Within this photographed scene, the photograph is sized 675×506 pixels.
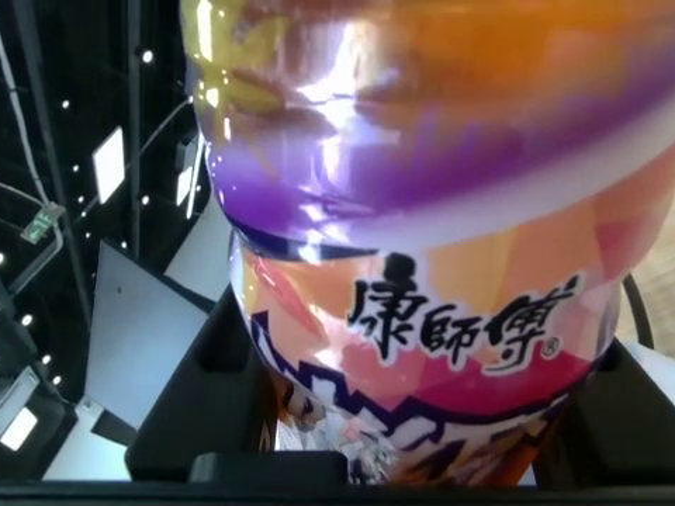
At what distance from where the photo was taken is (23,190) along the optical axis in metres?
3.963

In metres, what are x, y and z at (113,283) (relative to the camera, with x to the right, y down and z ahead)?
(-0.319, 0.044, 0.677)

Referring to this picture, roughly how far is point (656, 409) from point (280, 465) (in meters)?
0.061

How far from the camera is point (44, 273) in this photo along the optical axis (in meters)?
4.498

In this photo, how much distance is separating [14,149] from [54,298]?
159.4 centimetres

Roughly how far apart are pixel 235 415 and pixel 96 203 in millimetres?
5259

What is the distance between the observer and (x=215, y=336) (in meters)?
0.091

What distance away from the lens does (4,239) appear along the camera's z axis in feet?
13.125

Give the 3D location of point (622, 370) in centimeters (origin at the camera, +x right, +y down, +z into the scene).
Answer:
(5.2, 2.1, 8.3)

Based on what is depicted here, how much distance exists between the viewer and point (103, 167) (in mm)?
4648

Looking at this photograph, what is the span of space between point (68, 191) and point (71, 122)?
63.3cm

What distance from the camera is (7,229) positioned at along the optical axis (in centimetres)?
397.3

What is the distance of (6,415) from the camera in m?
4.613

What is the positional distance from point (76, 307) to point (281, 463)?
5.747m

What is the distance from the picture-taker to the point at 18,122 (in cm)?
374.7

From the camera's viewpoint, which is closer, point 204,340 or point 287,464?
point 287,464

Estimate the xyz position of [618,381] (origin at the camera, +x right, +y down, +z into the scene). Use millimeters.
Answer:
(49, 23, 80)

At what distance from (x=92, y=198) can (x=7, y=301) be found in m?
1.164

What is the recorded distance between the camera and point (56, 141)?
4.081m
